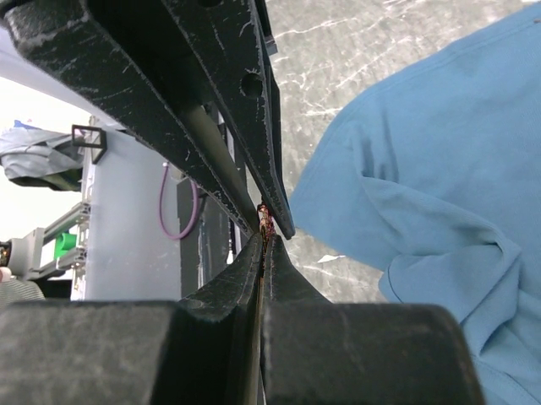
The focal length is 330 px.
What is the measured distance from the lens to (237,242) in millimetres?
483

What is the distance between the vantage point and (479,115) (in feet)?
1.01

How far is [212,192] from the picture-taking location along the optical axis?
5.35 inches

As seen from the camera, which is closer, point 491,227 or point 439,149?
point 491,227

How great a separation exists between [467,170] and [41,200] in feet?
5.71

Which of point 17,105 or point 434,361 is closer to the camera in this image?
point 434,361

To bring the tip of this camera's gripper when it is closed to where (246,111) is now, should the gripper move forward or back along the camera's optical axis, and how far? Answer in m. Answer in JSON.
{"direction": "back", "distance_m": 0.035}

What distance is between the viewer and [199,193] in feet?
1.81

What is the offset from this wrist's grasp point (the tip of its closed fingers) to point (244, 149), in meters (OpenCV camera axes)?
(-0.007, -0.038, -0.024)

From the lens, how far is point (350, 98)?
0.41m

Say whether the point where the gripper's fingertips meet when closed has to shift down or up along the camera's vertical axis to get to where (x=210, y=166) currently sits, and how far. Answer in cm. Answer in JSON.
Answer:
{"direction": "up", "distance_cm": 3.2}

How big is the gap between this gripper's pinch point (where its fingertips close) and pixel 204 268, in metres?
0.38

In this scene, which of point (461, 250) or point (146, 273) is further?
point (146, 273)

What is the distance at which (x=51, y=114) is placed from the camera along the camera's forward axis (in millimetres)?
1416

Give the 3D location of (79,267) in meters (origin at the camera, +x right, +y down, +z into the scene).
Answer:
(-0.482, 0.162, 0.802)

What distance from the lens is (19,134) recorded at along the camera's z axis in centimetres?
123.7

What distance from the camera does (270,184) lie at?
0.14 metres

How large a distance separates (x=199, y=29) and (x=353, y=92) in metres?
0.35

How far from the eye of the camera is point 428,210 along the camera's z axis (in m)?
0.29

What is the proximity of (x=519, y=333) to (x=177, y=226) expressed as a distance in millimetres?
487

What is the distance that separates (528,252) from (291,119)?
0.31 metres

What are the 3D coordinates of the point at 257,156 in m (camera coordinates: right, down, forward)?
(-0.007, -0.017, 0.127)

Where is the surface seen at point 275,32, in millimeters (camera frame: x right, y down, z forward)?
(-2, -268, 525)

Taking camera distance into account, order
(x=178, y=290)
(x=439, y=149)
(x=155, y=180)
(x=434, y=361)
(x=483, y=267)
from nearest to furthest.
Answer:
(x=434, y=361)
(x=483, y=267)
(x=439, y=149)
(x=178, y=290)
(x=155, y=180)

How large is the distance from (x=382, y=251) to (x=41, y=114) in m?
1.70

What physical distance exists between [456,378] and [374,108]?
0.38m

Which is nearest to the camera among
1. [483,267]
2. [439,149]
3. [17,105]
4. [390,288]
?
[483,267]
